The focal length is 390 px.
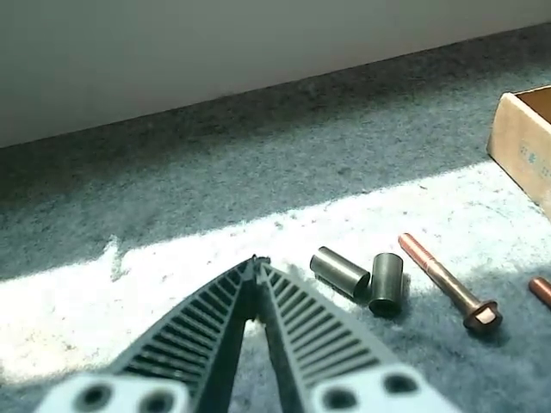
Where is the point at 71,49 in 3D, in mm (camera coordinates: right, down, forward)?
(-198, -151, 378)

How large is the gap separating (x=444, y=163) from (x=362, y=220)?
0.297ft

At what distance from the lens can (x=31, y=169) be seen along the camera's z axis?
0.38 metres

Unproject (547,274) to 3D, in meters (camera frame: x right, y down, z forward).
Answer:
(0.157, 0.040, 0.224)

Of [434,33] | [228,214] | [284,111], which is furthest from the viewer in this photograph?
[434,33]

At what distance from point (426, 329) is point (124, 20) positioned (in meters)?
0.37

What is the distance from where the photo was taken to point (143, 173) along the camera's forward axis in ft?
1.16

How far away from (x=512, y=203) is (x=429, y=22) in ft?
0.85

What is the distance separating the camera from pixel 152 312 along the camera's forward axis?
0.24 m

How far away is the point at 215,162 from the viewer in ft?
1.15

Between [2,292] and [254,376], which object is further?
[2,292]

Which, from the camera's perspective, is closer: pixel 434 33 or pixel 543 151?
pixel 543 151

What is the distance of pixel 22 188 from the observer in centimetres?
36.1

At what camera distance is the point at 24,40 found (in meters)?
0.36

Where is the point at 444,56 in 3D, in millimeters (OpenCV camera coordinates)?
(189, -166, 435)

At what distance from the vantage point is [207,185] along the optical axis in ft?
1.07

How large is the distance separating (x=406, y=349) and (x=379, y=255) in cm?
5.5

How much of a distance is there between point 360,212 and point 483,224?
79 mm

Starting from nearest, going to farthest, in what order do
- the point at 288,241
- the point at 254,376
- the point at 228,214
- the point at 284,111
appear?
the point at 254,376
the point at 288,241
the point at 228,214
the point at 284,111

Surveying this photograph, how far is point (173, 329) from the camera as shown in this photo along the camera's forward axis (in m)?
0.10

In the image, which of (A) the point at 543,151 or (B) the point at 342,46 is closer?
(A) the point at 543,151

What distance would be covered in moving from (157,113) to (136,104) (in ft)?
0.07

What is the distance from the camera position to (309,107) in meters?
0.40
